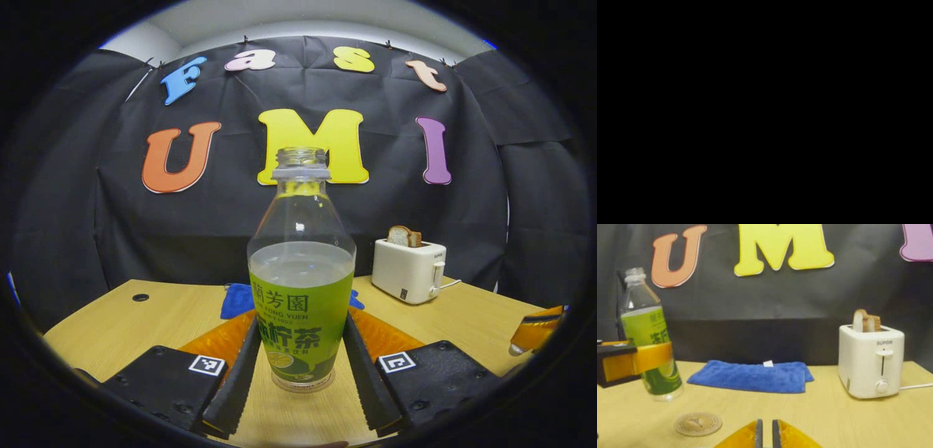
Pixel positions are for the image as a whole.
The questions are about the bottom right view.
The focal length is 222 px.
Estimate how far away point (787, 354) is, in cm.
77.8
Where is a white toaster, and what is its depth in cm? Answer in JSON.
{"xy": [870, 360], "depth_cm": 42.8}
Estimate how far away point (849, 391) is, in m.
0.480
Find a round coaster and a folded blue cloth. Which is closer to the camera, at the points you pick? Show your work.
Round coaster: pixel (698, 423), depth ~ 39.5 cm
Folded blue cloth: pixel (750, 376), depth ~ 65.5 cm
Compare the depths: 39.5 < 65.5
Closer to the camera: round coaster
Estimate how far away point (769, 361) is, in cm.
80.8
